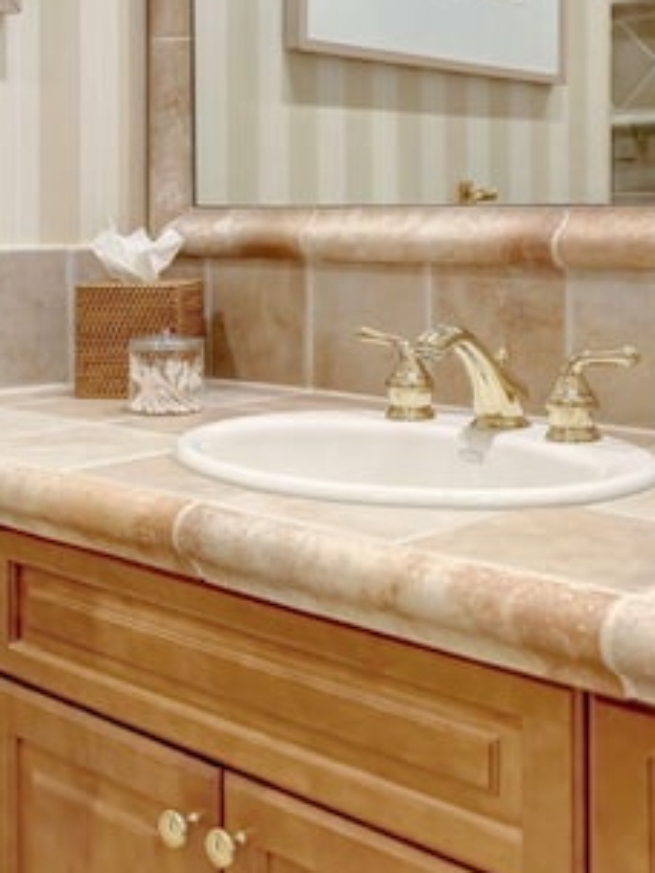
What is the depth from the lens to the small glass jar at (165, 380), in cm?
152.2
